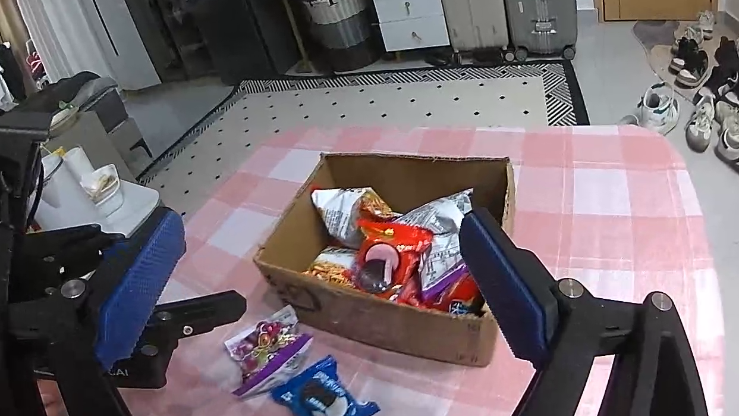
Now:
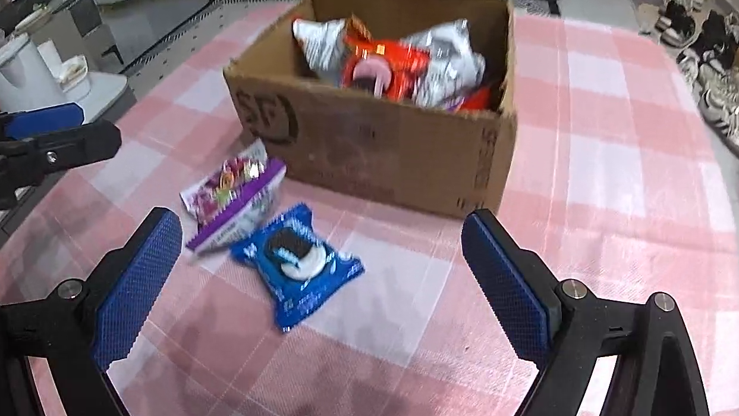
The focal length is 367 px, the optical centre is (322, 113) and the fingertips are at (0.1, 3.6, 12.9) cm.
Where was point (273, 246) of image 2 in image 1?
[306, 396]
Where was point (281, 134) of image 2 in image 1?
[307, 305]
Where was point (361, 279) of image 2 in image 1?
out of view
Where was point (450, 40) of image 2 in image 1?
[452, 219]
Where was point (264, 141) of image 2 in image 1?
[293, 306]
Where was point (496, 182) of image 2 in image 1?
[484, 349]
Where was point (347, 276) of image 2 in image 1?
[365, 415]
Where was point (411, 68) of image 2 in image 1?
[417, 248]
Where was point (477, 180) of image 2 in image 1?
[469, 346]
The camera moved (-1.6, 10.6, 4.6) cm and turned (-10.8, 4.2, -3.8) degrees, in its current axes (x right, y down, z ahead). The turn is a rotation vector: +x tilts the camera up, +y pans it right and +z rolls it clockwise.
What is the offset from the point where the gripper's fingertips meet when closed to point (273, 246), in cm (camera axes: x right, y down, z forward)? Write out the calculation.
In image 1: (306, 396)
Lens distortion: too large to triangulate
Depth: about 27.4 cm
Right of the camera: about -3.8 cm
Down from the camera: about 10.5 cm
From the fingertips = (right, down, depth) - fingertips = (-3.8, 10.5, 27.4) - (0.1, 3.6, 12.9) = (-3.9, 6.9, 14.5) cm
Between the fingers? no
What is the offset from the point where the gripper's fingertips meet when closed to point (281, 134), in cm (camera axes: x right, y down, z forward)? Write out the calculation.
In image 1: (307, 305)
Lens distortion: too large to triangulate
Depth: about 30.8 cm
Right of the camera = (x - centre x) * depth / focal length = (281 - 322) * 30.8 / 367 = -3.4 cm
Down from the camera = (y - centre y) * depth / focal length = (134 - 113) * 30.8 / 367 = 1.8 cm
From the fingertips = (right, down, depth) - fingertips = (-3.4, 1.8, 30.8) - (0.1, 3.6, 12.9) = (-3.5, -1.8, 17.9) cm
Between the fingers? no
